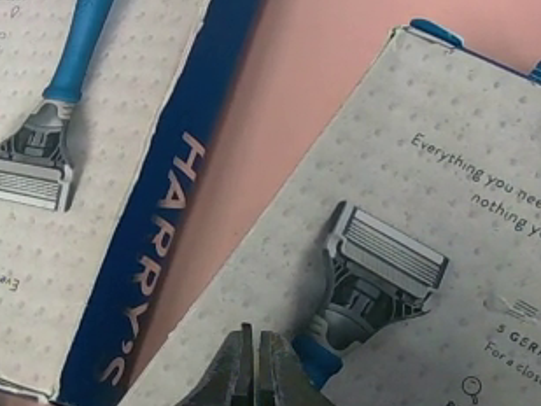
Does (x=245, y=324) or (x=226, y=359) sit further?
(x=245, y=324)

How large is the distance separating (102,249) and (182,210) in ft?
0.134

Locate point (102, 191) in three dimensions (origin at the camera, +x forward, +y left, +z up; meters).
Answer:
(0.183, 0.045, 0.003)

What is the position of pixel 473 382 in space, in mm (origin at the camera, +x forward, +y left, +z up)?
(153, -46, -41)

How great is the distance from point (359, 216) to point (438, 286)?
26 mm

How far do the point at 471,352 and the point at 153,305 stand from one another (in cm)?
9.3

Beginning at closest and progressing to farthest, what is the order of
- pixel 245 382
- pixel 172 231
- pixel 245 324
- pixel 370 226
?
pixel 245 382, pixel 245 324, pixel 370 226, pixel 172 231

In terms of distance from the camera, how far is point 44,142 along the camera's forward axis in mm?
193

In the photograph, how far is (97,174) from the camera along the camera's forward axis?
0.185m

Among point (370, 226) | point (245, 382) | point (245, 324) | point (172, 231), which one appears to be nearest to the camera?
point (245, 382)

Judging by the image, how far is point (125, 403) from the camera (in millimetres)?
161

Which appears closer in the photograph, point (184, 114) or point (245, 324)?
point (245, 324)

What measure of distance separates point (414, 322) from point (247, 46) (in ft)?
0.380

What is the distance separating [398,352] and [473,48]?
0.104 metres

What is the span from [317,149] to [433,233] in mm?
37

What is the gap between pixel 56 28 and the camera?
21.2 cm

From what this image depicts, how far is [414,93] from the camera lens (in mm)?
182

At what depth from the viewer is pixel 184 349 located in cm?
16.3

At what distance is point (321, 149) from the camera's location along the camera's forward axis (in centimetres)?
17.9

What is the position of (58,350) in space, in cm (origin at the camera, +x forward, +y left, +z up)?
(16.6, 5.2, -3.7)

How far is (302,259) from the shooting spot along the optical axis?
0.169 meters

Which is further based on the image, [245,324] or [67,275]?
[67,275]

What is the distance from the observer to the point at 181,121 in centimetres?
19.7
